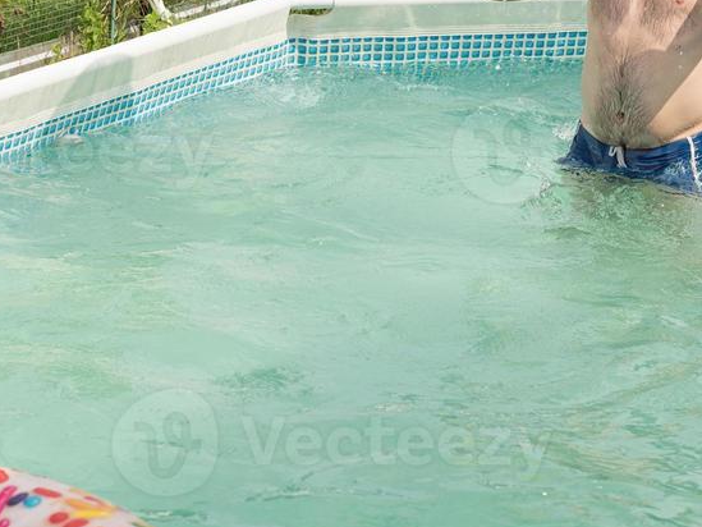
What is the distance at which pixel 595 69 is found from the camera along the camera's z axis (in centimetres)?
608

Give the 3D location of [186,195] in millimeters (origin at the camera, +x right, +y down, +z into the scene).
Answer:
(-513, -213, 6460)

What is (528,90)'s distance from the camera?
791 cm

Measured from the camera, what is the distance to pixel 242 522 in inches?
171

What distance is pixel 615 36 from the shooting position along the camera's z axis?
597cm

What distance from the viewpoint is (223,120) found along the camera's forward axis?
7286mm

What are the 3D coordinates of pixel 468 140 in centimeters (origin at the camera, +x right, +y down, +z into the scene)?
(40, -42, 718)

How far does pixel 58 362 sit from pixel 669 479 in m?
1.53

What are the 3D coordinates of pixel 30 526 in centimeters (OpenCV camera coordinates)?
(-49, 40, 318)

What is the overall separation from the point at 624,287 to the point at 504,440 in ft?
3.51

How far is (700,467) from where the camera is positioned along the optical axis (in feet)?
15.2

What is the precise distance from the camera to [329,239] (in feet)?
20.1

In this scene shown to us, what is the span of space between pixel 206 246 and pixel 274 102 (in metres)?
1.63

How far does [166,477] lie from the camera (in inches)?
179

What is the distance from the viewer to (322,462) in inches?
184

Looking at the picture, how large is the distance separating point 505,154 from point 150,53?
1.27 m

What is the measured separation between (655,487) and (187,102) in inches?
130

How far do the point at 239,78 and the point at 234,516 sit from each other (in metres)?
3.60
